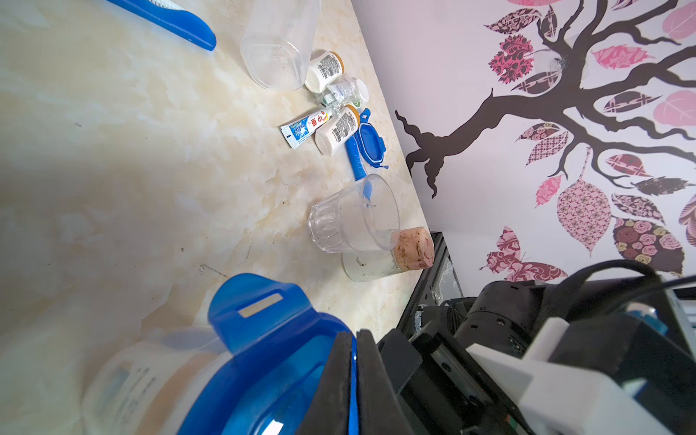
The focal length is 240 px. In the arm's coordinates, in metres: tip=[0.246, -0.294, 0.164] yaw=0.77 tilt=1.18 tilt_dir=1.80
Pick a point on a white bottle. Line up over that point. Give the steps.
White bottle: at (332, 135)
Spot straight below the gripper: (189, 339)
Error right in the image ≈ 0.114 m
Error up in the image ≈ 0.244 m
Image right, in the arm's axes = (cos(yaw), sin(yaw)) = (cos(0.77), sin(0.77)) = (0.718, 0.696)
Image up, in the arm's axes = (-sin(yaw), cos(yaw)) = (-0.696, 0.718)
Move = error right · image right + error up · image up = 0.114 · (0.718, 0.696) + 0.244 · (-0.696, 0.718) = (-0.088, 0.255) m
New position = tip + move = (0.246, -0.294) + (-0.088, 0.255) = (0.158, -0.039) m
Length of the move = √((-0.088)² + 0.255²) = 0.270 m
Lined up before the move (within 0.02 m)? 0.270 ≥ 0.02, so no
